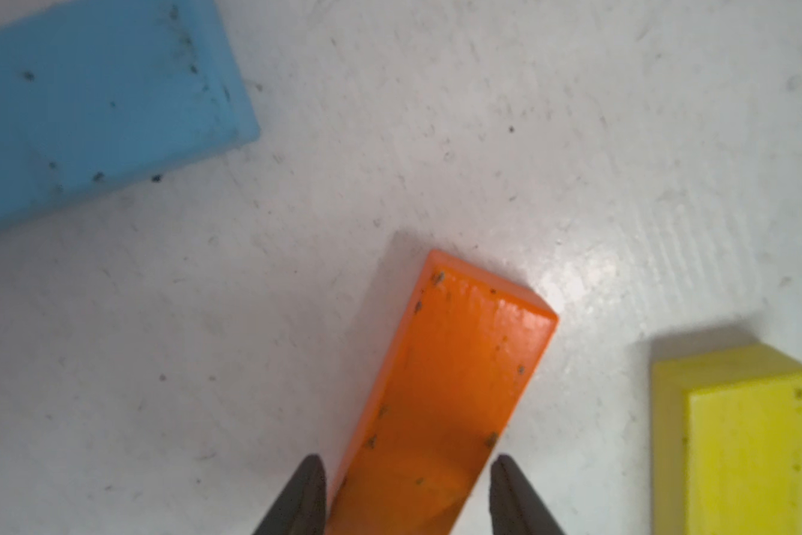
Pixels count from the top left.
Prompt: I want to touch the yellow block located at (x=738, y=463). How should I move, in my own frame, in mm? A rough figure will do.
Response: right by 79, up by 4, back by 2

Prompt: how much further does the gripper need to advance to be level with the blue block located at (x=14, y=116)
Measure in mm. A rough figure will do.
Response: 13

Prompt: I need to line up with the orange block located at (x=457, y=383). How far sideways, in mm? A rough figure will do.
Response: right by 14

Prompt: left/right + up/down from the gripper axis to the blue block located at (x=14, y=116)
Measure in mm. A rough figure will do.
Response: left by 69, up by 73

